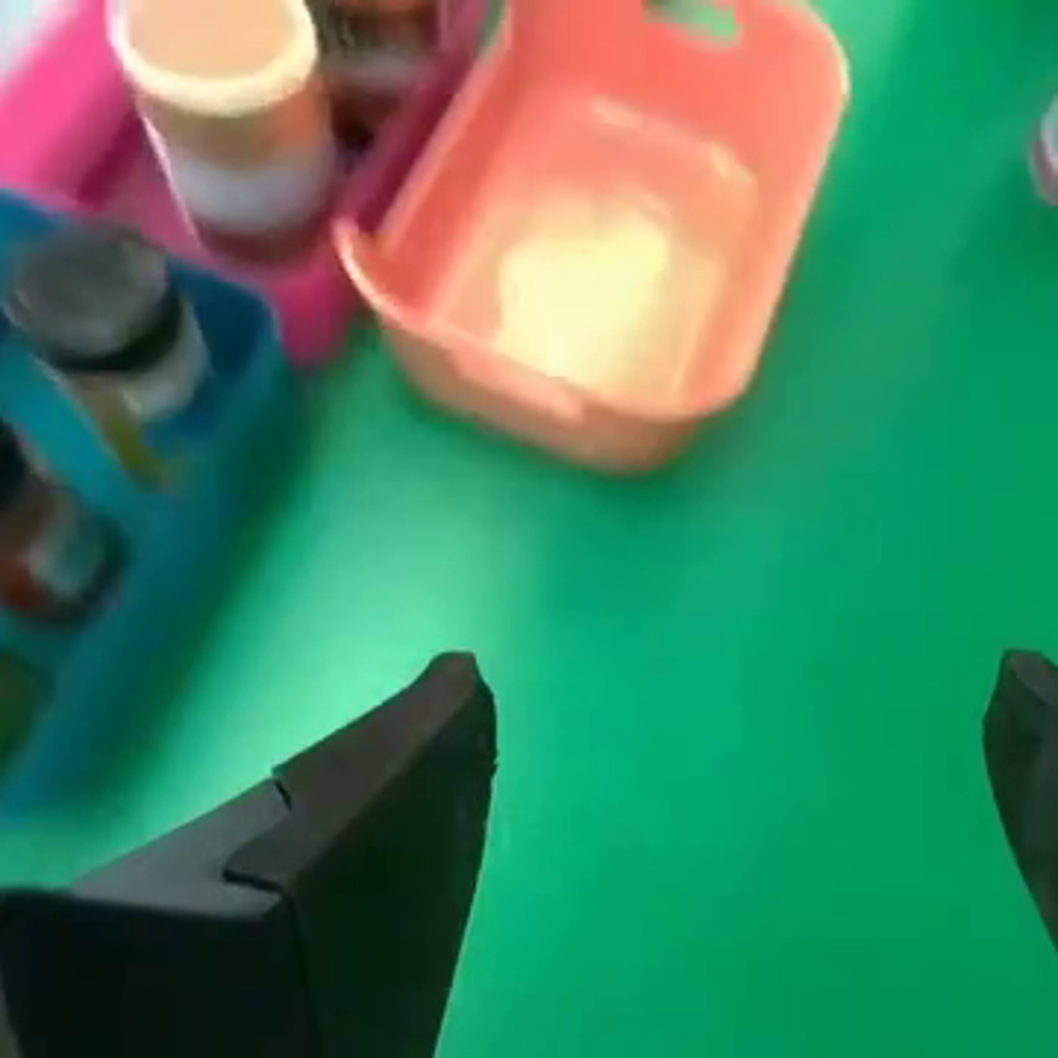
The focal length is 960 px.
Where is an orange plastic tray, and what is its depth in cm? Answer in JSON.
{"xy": [571, 265], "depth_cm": 41.9}
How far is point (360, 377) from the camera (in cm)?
38.4
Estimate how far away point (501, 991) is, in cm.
31.2
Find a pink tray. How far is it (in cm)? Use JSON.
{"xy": [57, 145], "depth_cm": 36.1}
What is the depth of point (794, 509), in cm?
39.8
